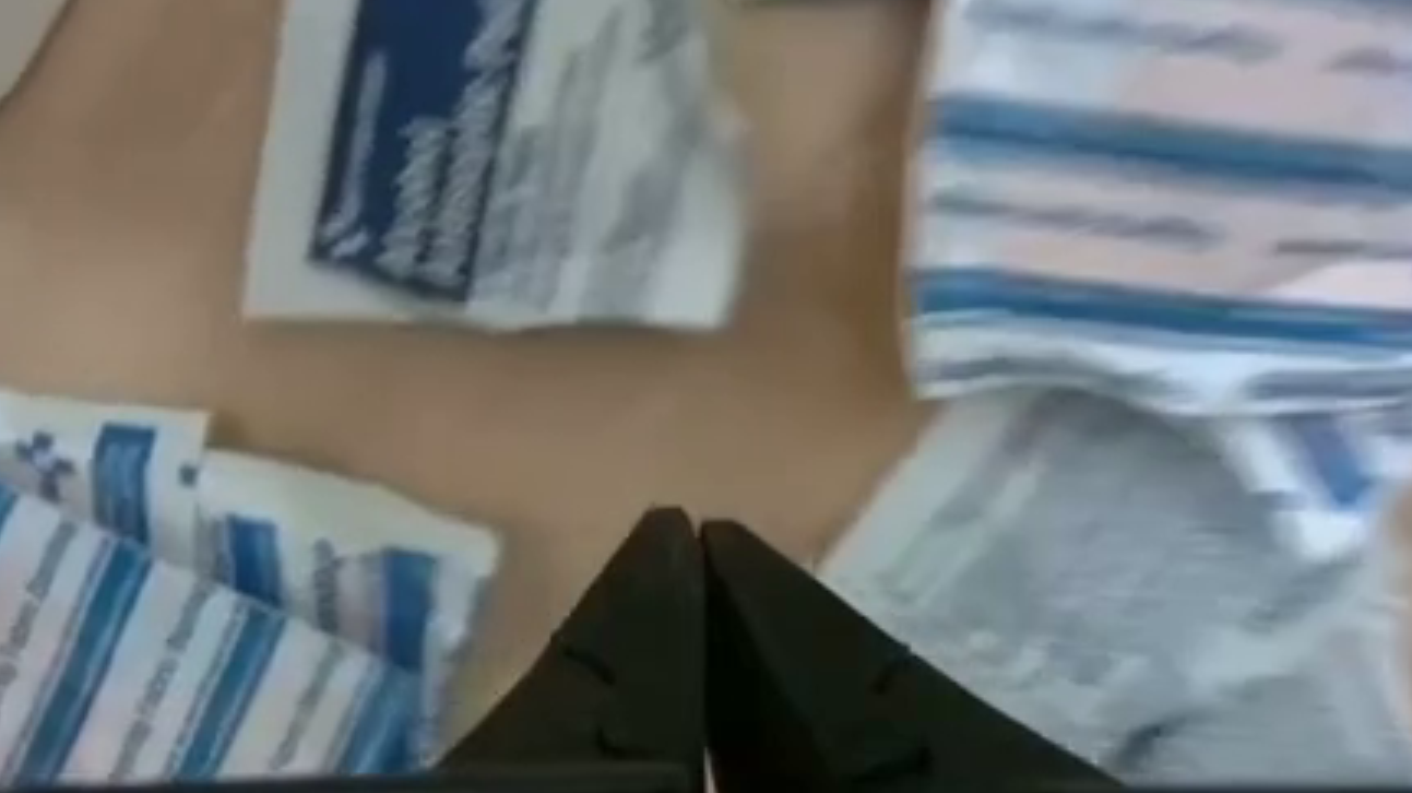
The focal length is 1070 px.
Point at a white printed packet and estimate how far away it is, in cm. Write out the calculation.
Location: (496, 191)
Opposite edges: (280, 69), (727, 110)
Span in pixels = sqrt((727 - 280)**2 + (110 - 69)**2) = 449 px
True span ~ 4.6 cm
Distance = focal length * true span / span in pixels = 1070 * 4.6 / 449 = 11.0 cm
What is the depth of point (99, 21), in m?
0.108
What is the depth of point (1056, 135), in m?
0.100
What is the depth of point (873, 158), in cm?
11.0
